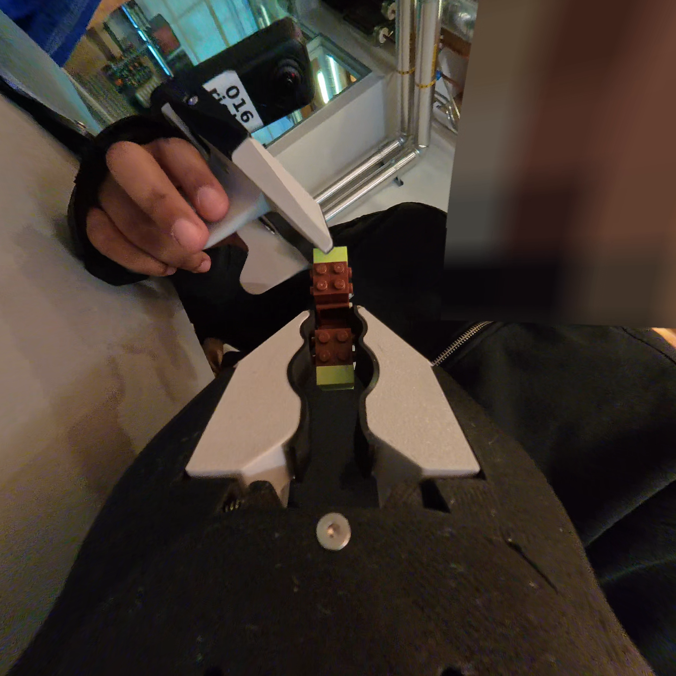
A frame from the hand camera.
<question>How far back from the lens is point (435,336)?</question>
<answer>27.6cm</answer>
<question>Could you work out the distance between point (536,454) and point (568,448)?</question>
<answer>2.2cm</answer>
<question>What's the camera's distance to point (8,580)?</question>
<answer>7.5cm</answer>
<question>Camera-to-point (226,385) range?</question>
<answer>8.6cm</answer>
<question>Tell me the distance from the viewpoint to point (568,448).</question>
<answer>21.3cm</answer>
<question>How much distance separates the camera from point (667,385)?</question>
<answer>20.8cm</answer>
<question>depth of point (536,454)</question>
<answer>21.9cm</answer>
